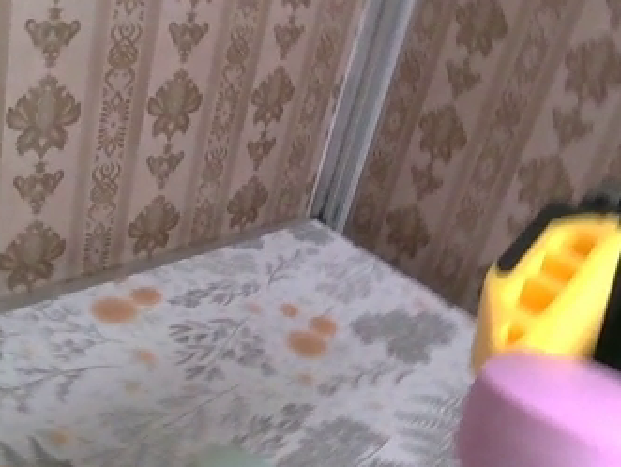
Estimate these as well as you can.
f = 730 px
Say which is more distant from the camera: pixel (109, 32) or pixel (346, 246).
pixel (346, 246)
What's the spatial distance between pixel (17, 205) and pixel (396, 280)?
approximately 0.425 m
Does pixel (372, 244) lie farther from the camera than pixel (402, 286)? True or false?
true
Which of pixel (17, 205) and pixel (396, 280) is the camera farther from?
pixel (396, 280)
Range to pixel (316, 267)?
approximately 0.837 m
